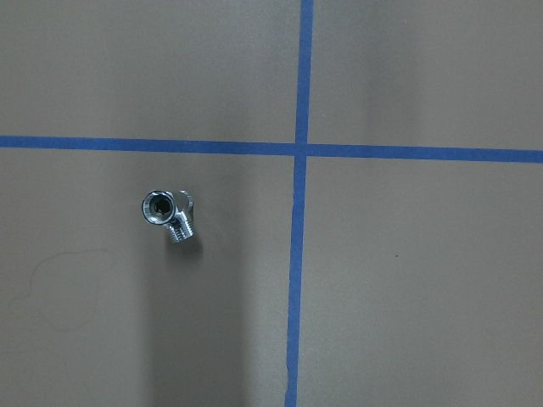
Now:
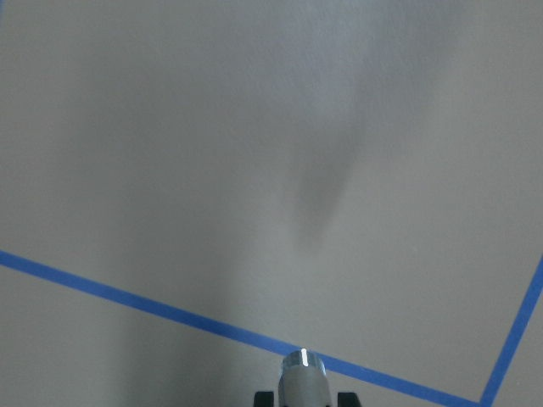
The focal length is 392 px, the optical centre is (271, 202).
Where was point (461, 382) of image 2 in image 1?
[267, 126]
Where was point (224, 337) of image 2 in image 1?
[46, 144]
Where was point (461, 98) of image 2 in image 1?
out of view
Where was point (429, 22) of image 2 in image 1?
out of view
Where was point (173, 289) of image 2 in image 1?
out of view
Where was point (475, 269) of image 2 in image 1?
[241, 14]
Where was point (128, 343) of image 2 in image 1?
out of view
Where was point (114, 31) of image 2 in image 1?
out of view
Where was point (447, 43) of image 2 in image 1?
out of view
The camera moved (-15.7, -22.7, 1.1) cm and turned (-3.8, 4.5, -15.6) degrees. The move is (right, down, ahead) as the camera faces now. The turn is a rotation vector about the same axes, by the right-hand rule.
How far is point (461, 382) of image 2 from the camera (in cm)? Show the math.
Same point in image 1: (267, 126)
Lens distortion: small
Without the rotation = (267, 126) rotated by (3.8, -4.5, 15.6) degrees = (261, 96)
Shift in y = 96 − 382 = -286 px
Pixels from centre = 96 − 202 = -106 px
Depth = (focal length × move down − pixels from centre × move ahead) ÷ shift = (392 × (-22.7) − (-106) × 1.1) ÷ (-286) = (-8898.4 − (-116.6)) ÷ (-286) = -8781.8 ÷ (-286) = 30.7 cm
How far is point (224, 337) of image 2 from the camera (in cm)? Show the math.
Same point in image 1: (46, 144)
Lens distortion: small
Without the rotation = (46, 144) rotated by (3.8, -4.5, 15.6) degrees = (29, 47)
Shift in y = 47 − 337 = -290 px
Pixels from centre = 47 − 202 = -155 px
Depth = (focal length × move down − pixels from centre × move ahead) ÷ shift = (392 × (-22.7) − (-155) × 1.1) ÷ (-290) = (-8898.4 − (-170.5)) ÷ (-290) = -8727.9 ÷ (-290) = 30.1 cm
